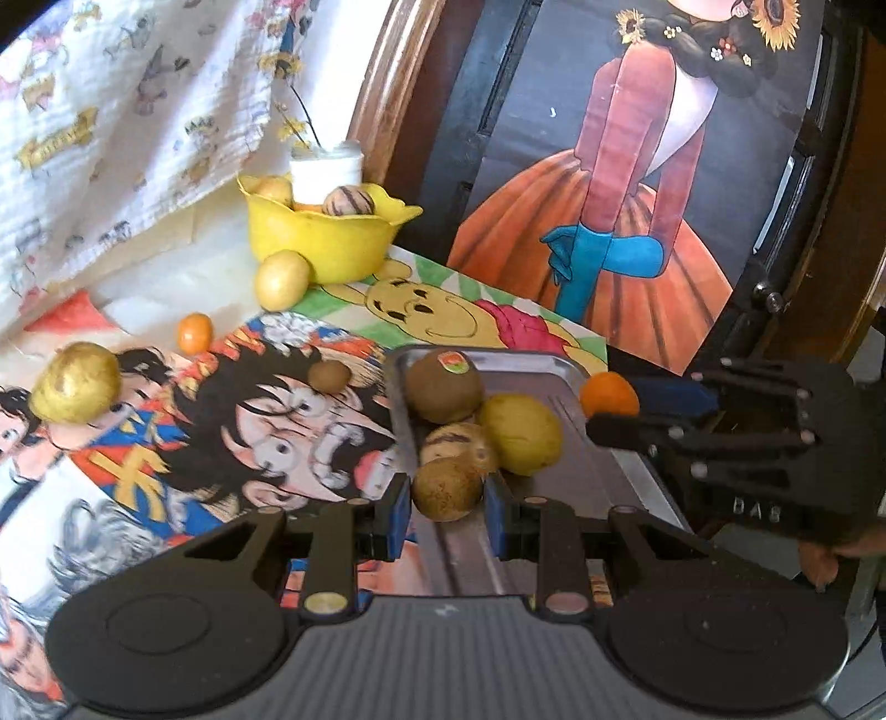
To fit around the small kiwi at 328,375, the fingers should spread 3.3 cm.
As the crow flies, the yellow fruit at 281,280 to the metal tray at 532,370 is 25.9 cm.
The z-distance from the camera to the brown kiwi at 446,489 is 14.2 cm.
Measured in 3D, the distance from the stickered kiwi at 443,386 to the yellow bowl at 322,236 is 20.8 cm.
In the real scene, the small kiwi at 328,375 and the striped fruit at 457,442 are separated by 11.4 cm, point to point.
